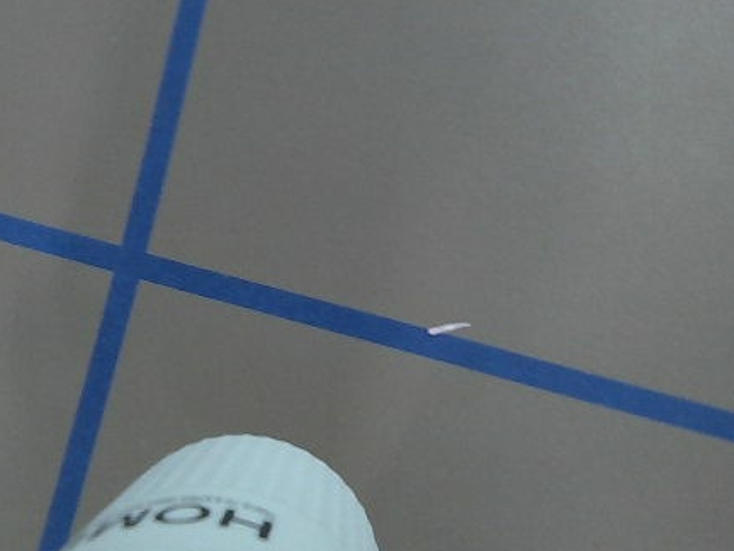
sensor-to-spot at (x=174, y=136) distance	11 inches.
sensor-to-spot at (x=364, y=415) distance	11 inches.
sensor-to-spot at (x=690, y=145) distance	11 inches.
